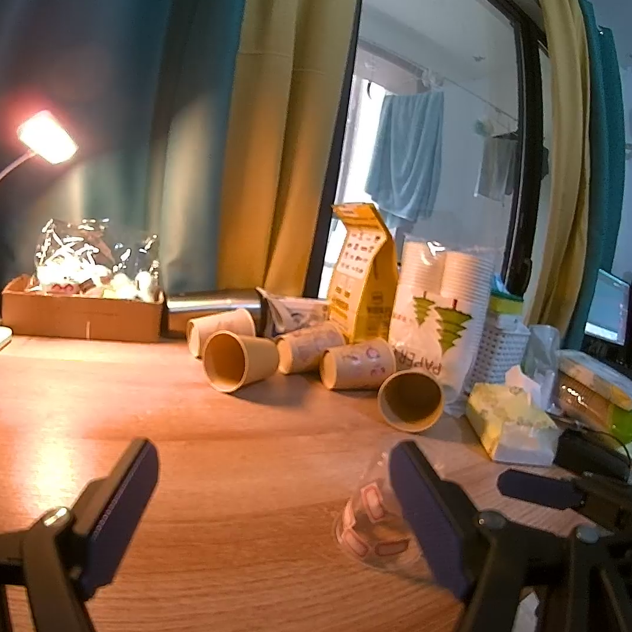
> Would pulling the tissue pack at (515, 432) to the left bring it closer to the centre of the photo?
Yes
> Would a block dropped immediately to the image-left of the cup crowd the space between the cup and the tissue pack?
No
